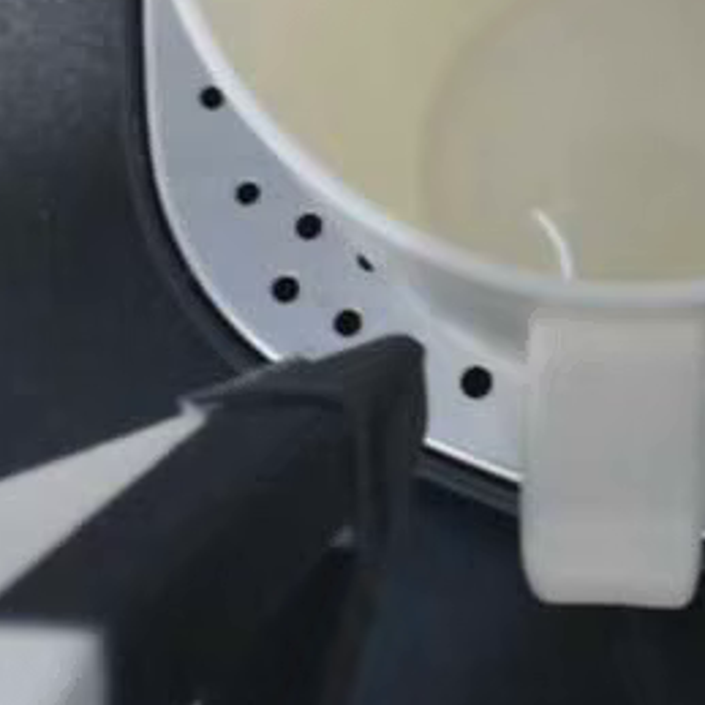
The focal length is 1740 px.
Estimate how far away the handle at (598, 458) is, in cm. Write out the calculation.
Actual span ~ 1.5 cm
Opposite edges: (520, 456), (699, 462)
Apparent span = sqrt((699 - 520)**2 + (462 - 456)**2) = 179 px
Depth = focal length * actual span / apparent span = 1740 * 1.5 / 179 = 14.6 cm
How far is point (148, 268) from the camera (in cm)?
25.4
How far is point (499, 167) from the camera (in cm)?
22.1
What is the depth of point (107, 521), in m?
0.081
